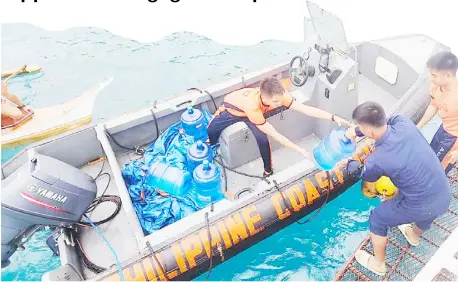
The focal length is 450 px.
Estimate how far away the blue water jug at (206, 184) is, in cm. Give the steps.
Opposite edges: (209, 162), (210, 203)
True span ~ 34.6 cm
Span in the image = sqrt((210 - 209)**2 + (203 - 162)**2) = 41 px
Distance = focal length * true span / span in the image = 450 * 34.6 / 41 = 379.8 cm
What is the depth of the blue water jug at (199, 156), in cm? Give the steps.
Opposite edges: (192, 144), (192, 171)
True span ~ 24.3 cm
Span in the image = 171 - 144 = 27 px
Distance = focal length * true span / span in the image = 450 * 24.3 / 27 = 405.0 cm
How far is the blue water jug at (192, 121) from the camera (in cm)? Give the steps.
Opposite edges: (195, 108), (195, 139)
True span ~ 29.3 cm
Span in the image = 139 - 108 = 31 px
Distance = focal length * true span / span in the image = 450 * 29.3 / 31 = 425.3 cm
